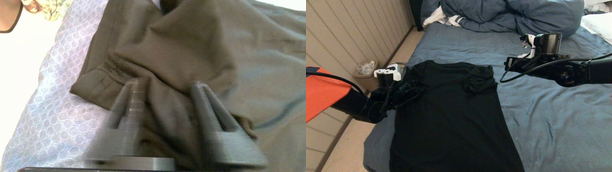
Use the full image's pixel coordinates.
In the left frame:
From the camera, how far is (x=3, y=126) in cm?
57.8

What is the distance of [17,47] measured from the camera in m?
0.672

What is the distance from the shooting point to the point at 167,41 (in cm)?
12.0

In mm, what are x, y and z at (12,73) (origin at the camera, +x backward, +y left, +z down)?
(-636, 587, -61)

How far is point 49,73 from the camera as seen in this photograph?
132 millimetres

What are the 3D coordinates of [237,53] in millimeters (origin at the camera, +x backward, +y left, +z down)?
(-138, -75, -31)

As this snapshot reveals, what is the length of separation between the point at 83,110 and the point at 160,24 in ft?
0.288

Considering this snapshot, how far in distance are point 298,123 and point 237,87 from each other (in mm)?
57

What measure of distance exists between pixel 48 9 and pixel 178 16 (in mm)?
882

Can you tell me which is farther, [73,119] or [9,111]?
[9,111]

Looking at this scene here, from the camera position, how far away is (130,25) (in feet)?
0.366

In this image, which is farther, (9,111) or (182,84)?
(9,111)

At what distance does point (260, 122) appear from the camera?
4.64 inches

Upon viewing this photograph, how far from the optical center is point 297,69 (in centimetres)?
14.3

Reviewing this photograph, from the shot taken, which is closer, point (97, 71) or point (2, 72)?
point (97, 71)

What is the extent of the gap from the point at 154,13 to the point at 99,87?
75mm

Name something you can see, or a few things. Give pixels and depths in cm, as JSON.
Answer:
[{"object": "garment", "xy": [181, 48], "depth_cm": 12.1}]

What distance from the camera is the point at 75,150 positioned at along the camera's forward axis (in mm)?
104
